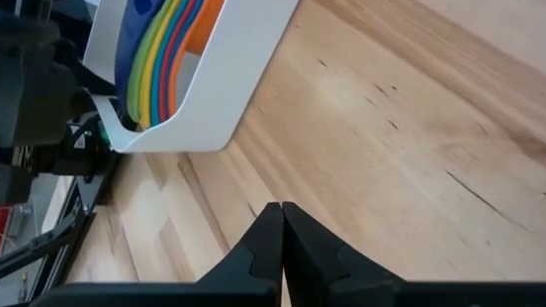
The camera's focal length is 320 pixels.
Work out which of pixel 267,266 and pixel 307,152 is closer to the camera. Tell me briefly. Going with pixel 267,266.
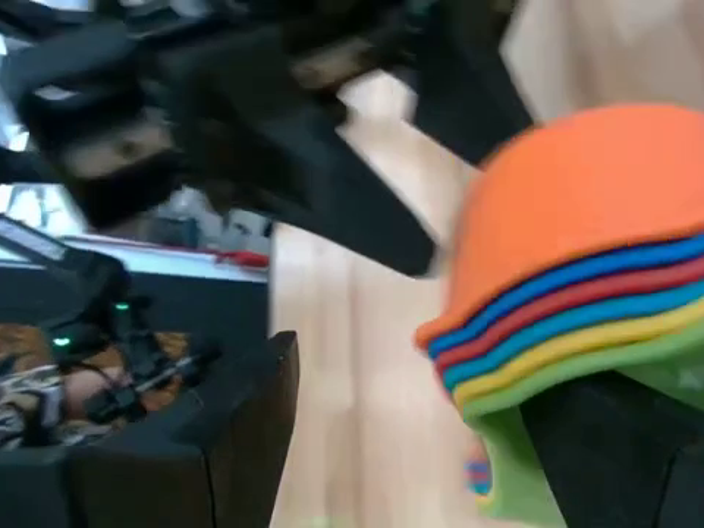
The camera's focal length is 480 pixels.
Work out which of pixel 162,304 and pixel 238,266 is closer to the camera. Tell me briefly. Going with pixel 162,304.
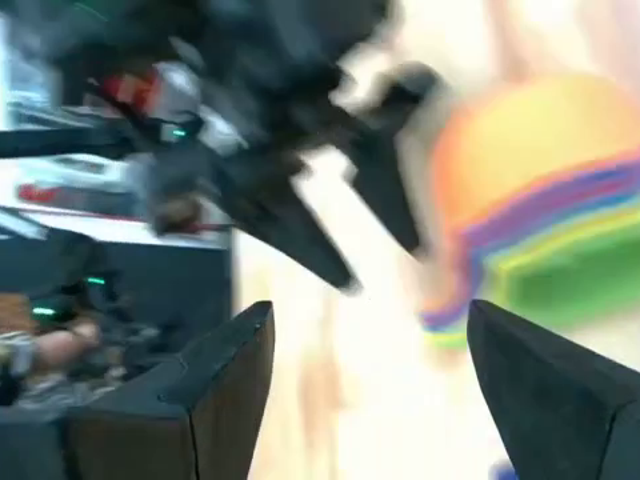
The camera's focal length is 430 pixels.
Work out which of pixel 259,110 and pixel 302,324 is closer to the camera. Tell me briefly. Going with pixel 259,110.
